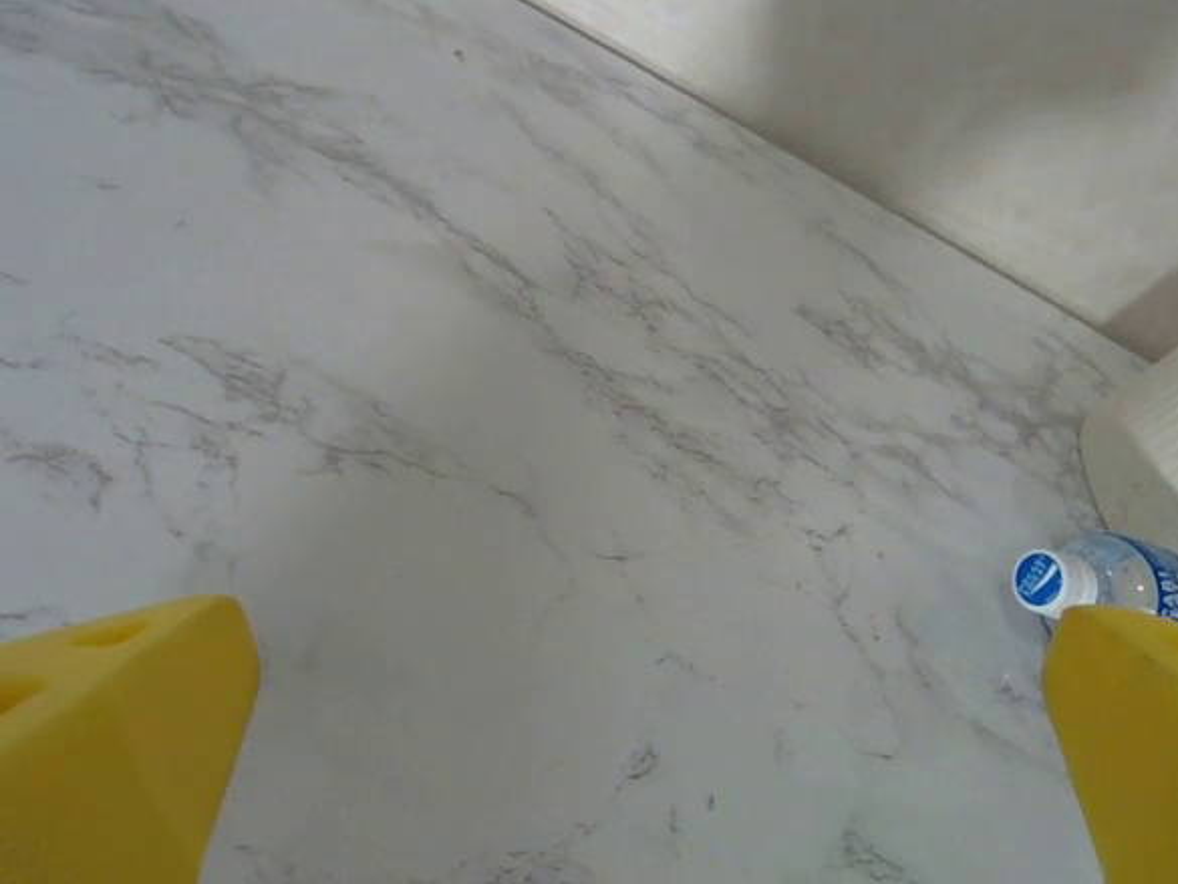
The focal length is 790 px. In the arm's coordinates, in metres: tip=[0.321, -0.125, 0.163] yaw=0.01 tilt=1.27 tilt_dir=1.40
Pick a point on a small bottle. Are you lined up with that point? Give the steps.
Small bottle: pixel (1102, 566)
Going straight down, the gripper lands at: (336, 853)
Gap right in the image: about 0.304 m
Gap up in the image: about 0.144 m
Image right, in the arm's axes = (cos(yaw), sin(yaw)) = (cos(0.01), sin(0.01)) = (1.000, 0.010)
Image up, in the arm's axes = (-sin(yaw), cos(yaw)) = (-0.010, 1.000)
Move = gap right * image right + gap up * image up = 0.304 * (1.000, 0.010) + 0.144 * (-0.010, 1.000) = (0.303, 0.147) m
New position = tip + move = (0.321, -0.125) + (0.303, 0.147) = (0.624, 0.022) m
Distance to move = sqrt(0.303^2 + 0.147^2) = 0.337 m
Lined up (within 0.02 m)? 0.337 >= 0.02, so no
